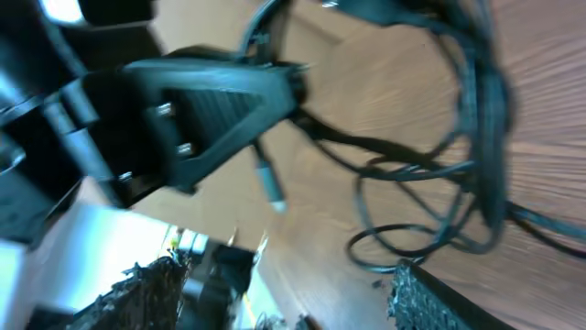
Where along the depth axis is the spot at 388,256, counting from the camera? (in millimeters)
454 mm

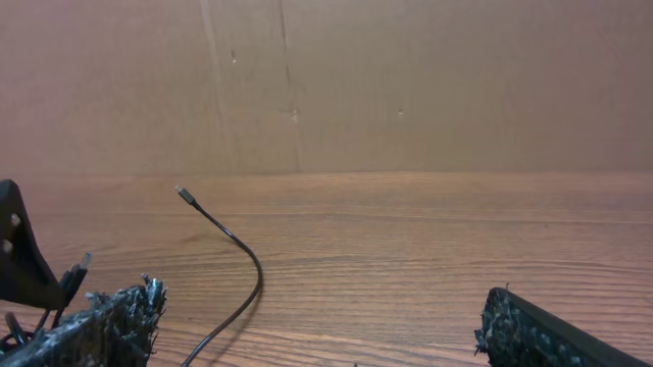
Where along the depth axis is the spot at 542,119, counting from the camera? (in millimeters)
546 mm

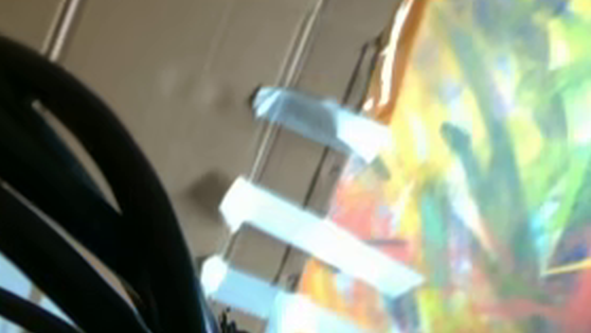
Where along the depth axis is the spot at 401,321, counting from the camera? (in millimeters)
1065 mm

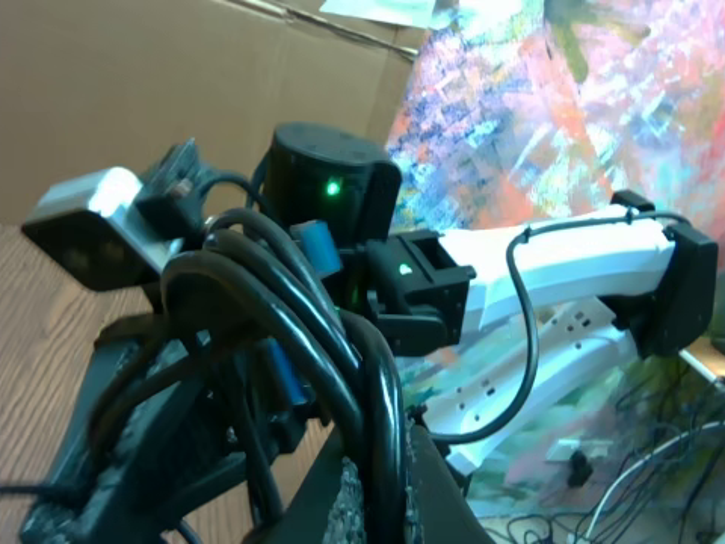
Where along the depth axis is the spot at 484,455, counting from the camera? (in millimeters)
436 mm

